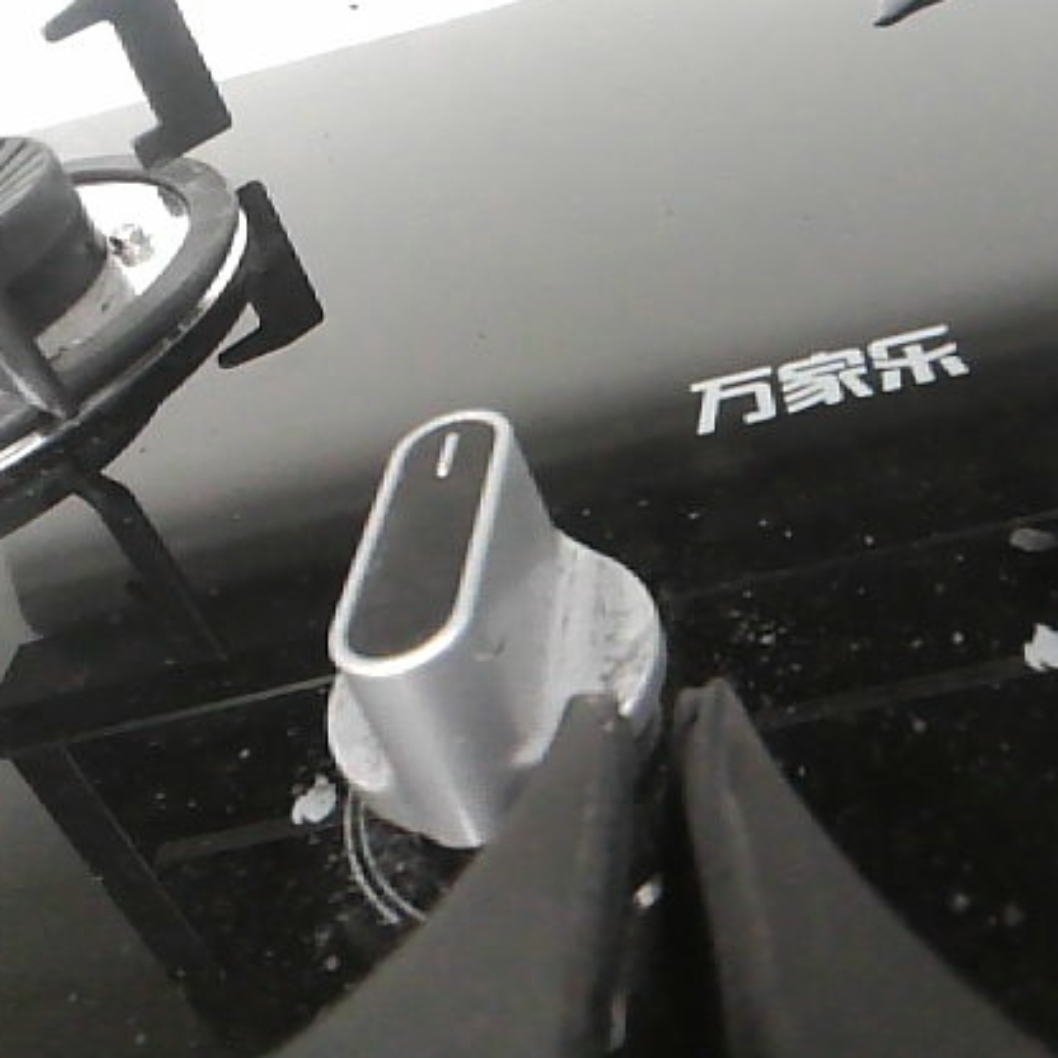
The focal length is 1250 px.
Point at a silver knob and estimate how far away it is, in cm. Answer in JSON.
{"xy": [476, 619], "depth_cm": 13.2}
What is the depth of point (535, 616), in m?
0.148
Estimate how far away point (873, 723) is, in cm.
15.8
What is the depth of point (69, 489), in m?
0.261
